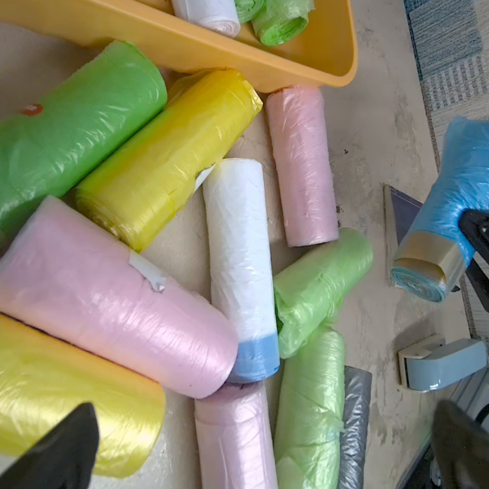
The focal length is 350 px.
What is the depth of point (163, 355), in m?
0.18
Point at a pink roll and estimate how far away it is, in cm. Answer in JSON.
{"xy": [68, 280], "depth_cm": 15.2}
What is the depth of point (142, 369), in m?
0.18
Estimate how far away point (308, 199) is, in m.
0.30
